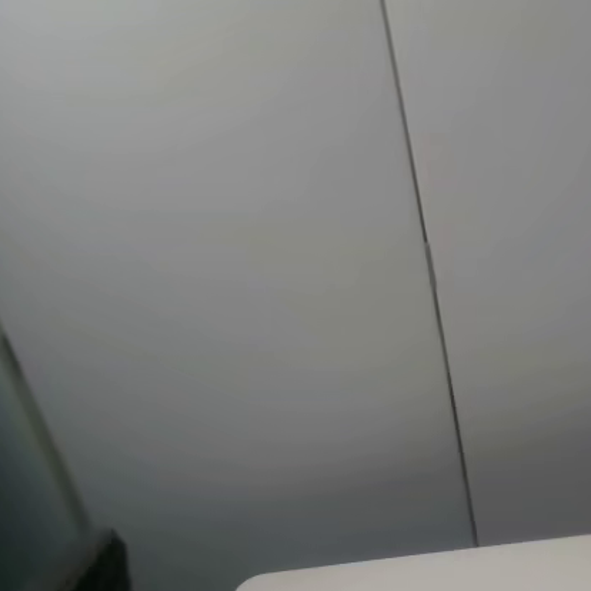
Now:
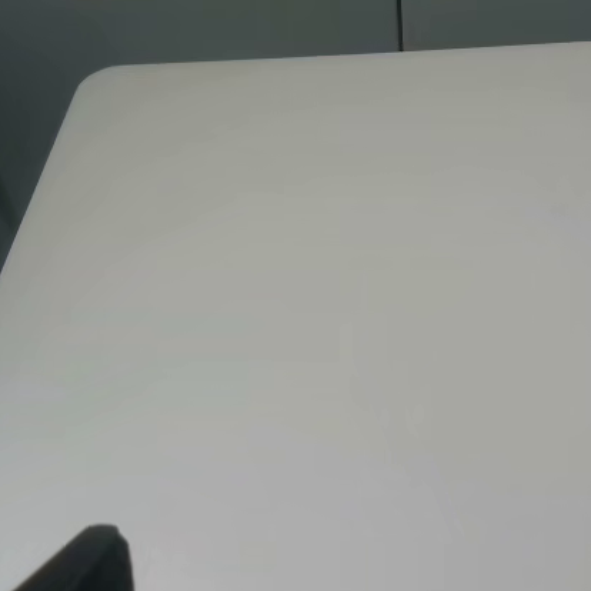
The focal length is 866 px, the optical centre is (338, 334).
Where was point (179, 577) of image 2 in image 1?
out of view
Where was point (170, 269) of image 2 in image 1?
out of view
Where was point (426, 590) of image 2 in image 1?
out of view
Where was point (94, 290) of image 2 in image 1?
out of view
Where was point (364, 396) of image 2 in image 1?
out of view
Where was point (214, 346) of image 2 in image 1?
out of view
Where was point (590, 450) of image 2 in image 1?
out of view
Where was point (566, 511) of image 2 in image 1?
out of view
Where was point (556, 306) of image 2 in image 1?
out of view
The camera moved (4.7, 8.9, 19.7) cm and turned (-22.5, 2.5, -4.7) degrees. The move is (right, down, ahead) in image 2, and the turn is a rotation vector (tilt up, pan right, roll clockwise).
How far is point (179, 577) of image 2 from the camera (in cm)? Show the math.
Match in image 1: out of view, so can't triangulate
Depth by eye ≈ 40.0 cm
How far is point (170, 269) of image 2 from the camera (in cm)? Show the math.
Match in image 1: out of view, so can't triangulate
Depth by eye ≈ 54.3 cm
